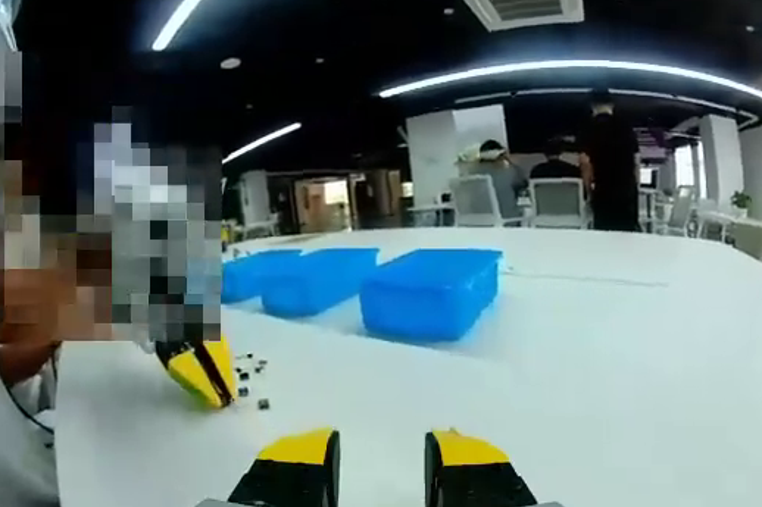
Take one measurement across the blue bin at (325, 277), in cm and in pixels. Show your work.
Physical span ≈ 18.9 cm
Opposite edges: (263, 307), (377, 250)
Span in pixels = √((377 − 263)² + (307 − 250)²) = 127 px
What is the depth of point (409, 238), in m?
0.950
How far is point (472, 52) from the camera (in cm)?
259.9
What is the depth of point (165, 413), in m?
0.187
